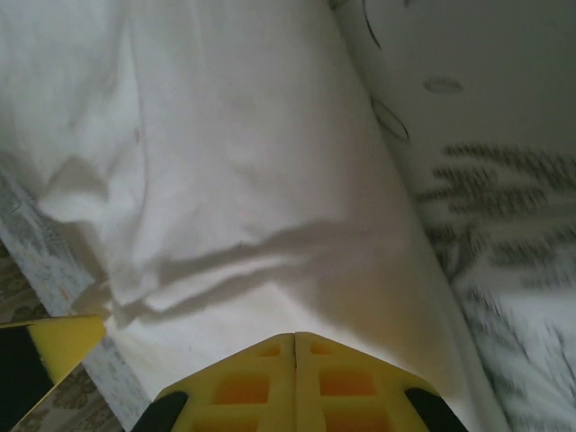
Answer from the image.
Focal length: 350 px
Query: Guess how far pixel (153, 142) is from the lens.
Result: Around 132 mm.
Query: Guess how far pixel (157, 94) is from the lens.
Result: Around 121 mm.
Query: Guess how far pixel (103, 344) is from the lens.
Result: Around 392 mm.
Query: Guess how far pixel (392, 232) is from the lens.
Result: Around 90 mm.
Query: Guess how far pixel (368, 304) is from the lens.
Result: Around 101 mm.
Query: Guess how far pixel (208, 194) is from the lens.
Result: Around 128 mm.
